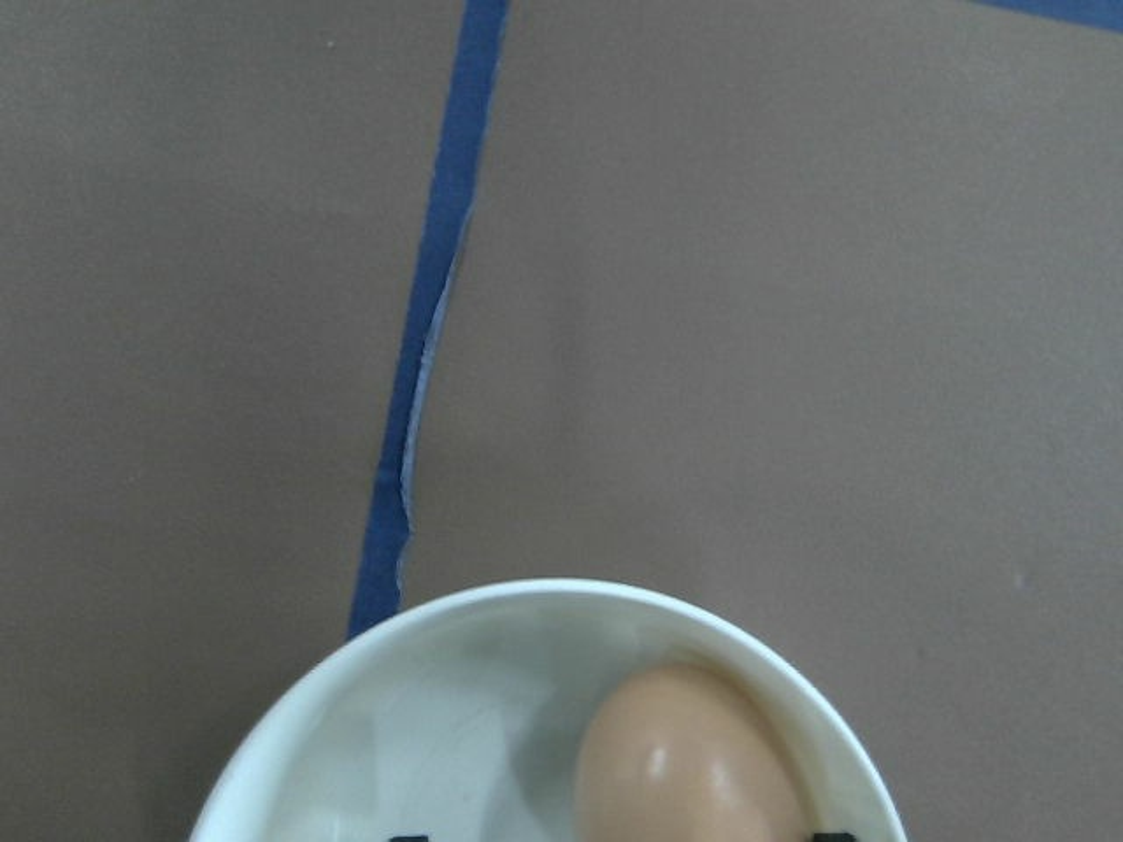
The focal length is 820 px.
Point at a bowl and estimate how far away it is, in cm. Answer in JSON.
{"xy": [439, 728], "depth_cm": 17.0}
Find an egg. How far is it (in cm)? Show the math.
Pixel: (679, 762)
Edge pixels: (579, 752), (781, 752)
Size in the image = 781 − 579 = 202 px
Actual size ≈ 3.9 cm
Distance from the camera = focal length × actual size / size in the image = 820 × 3.9 / 202 = 15.8 cm
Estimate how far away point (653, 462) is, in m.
0.18
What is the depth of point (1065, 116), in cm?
19.2
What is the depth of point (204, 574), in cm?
17.5
